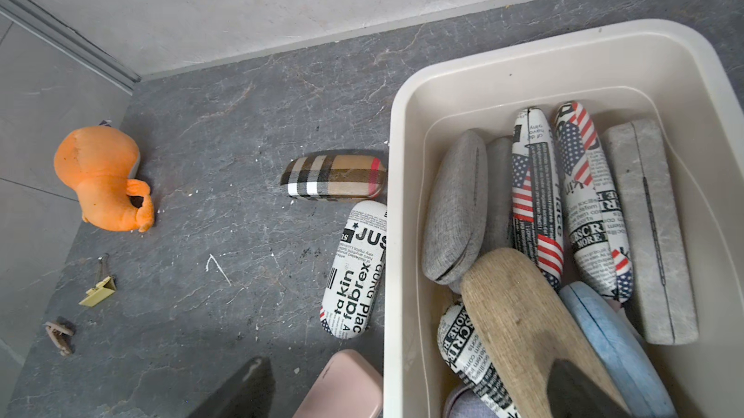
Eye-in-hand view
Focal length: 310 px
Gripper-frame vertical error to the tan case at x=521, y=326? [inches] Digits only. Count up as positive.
-2.8
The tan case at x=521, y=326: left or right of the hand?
right
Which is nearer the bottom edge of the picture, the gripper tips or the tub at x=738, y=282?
the gripper tips
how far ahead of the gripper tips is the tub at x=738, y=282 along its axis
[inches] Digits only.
3.4
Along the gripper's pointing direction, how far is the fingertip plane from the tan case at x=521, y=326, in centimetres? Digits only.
8.0
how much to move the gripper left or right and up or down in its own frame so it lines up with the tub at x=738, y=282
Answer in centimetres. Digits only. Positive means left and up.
[-19.5, -4.1]
